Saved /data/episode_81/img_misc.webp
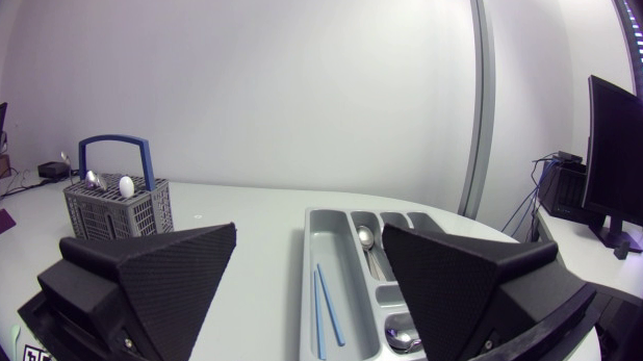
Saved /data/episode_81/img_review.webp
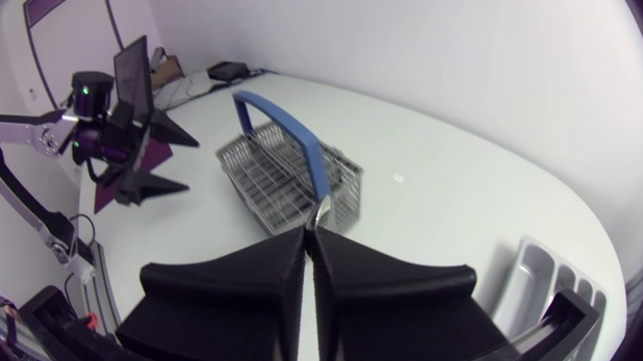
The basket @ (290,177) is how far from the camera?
The image puts the basket @ (290,177) at a depth of 326 millimetres.
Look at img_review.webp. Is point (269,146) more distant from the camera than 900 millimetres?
nope
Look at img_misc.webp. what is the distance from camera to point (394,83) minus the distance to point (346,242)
The depth gap between point (346,242) and the farther point (394,83) is 320 millimetres.
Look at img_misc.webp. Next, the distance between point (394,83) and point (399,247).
The distance of point (394,83) from point (399,247) is about 798 millimetres.
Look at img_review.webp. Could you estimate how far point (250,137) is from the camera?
Point (250,137) appears at a camera distance of 406 millimetres.
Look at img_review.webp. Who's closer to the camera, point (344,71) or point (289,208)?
Looking at point (344,71) and point (289,208), the camera sits closer to point (289,208).
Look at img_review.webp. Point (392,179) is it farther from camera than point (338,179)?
yep
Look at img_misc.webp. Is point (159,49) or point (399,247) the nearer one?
Of point (159,49) and point (399,247), the camera is closer to point (399,247).
